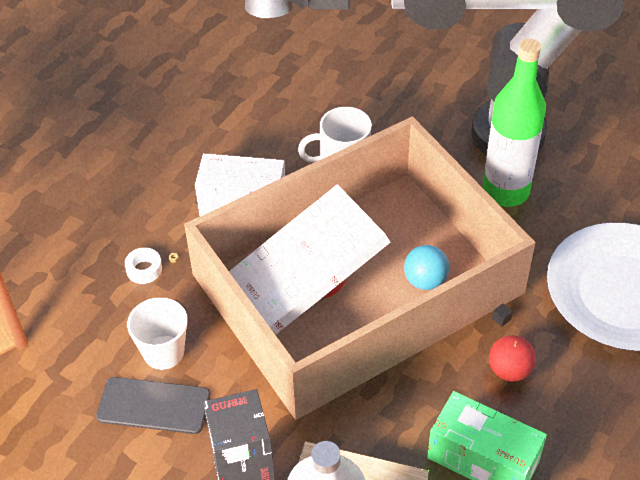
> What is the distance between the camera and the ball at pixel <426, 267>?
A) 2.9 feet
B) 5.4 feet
B)
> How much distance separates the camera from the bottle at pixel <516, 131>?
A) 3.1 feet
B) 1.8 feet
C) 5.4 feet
C)
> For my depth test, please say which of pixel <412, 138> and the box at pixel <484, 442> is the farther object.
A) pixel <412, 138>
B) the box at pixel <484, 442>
A)
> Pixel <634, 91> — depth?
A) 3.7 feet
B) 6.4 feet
B)
